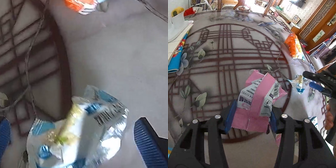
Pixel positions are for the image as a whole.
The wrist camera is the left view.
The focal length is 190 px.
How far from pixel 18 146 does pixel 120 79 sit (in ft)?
0.412

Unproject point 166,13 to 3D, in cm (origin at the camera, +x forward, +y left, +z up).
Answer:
(16.4, -8.1, 6.7)

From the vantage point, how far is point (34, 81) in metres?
0.201

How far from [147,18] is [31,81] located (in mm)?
136

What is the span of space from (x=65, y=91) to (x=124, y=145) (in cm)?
7.5

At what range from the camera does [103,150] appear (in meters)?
0.133

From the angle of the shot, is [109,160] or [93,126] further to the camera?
[109,160]

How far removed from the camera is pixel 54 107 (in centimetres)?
18.4

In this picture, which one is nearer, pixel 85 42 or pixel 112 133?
pixel 112 133

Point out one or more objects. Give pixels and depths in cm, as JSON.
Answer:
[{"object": "crumpled blue-and-white wrapper", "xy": [78, 141], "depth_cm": 13.1}]

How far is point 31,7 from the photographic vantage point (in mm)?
232

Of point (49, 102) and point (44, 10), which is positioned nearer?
point (49, 102)

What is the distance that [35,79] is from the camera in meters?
0.200

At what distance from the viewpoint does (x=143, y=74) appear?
161mm

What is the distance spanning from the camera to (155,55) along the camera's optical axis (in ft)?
0.525

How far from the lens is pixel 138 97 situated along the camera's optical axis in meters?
0.158

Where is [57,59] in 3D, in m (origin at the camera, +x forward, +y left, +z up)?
(0.196, 0.027, 0.026)

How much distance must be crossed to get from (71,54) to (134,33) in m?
0.066
